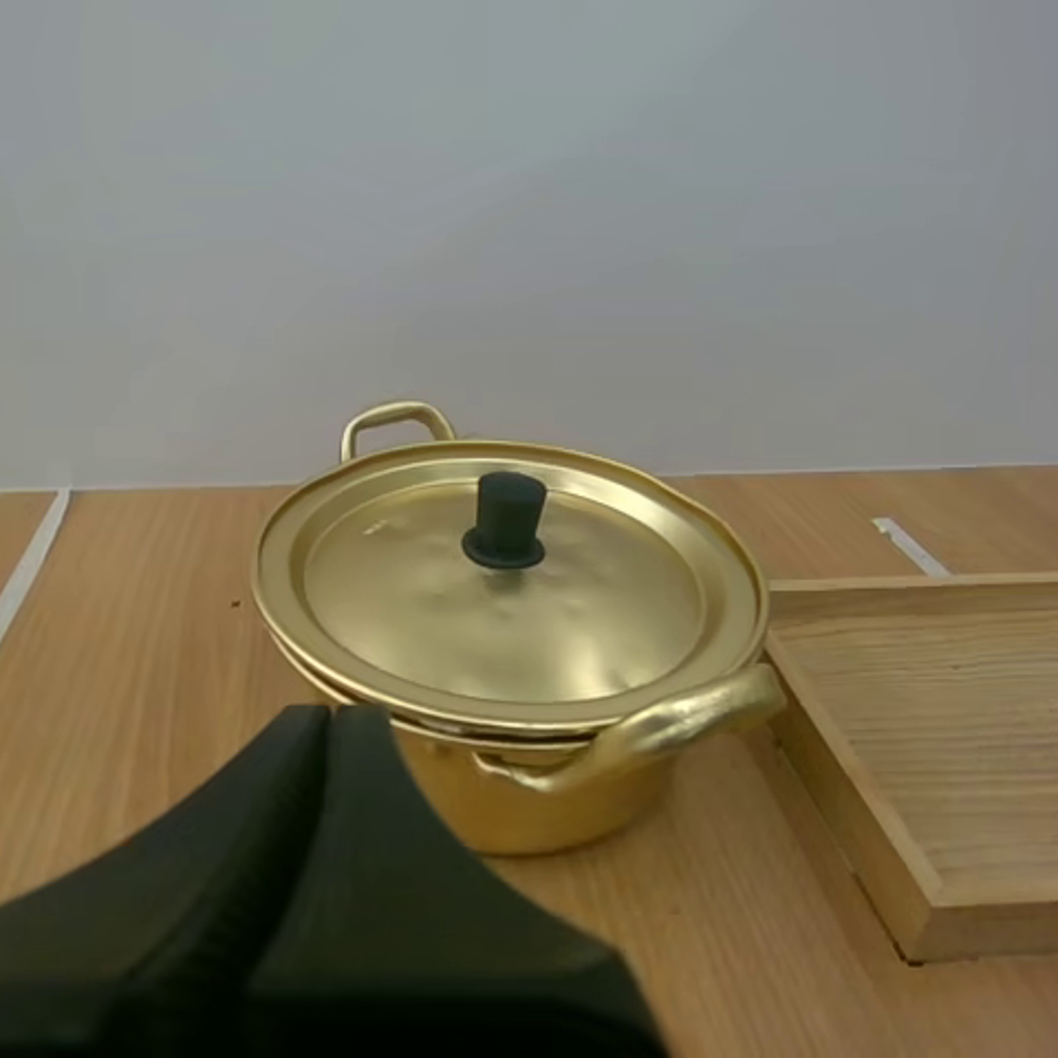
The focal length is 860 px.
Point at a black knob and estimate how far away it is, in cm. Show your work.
Location: (503, 541)
Endpoints: (502, 568), (506, 473)
Size in the image = sqrt((506 - 502)^2 + (568 - 473)^2) = 95 px
Physical size: about 3.1 cm
Depth = focal length * physical size / size in the image = 860 * 3.1 / 95 = 28.1 cm
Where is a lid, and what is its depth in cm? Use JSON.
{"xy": [479, 585], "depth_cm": 27.1}
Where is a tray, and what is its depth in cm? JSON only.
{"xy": [948, 726], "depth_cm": 31.6}
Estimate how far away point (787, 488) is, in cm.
49.8
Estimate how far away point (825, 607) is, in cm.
37.0
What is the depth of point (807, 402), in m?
0.494
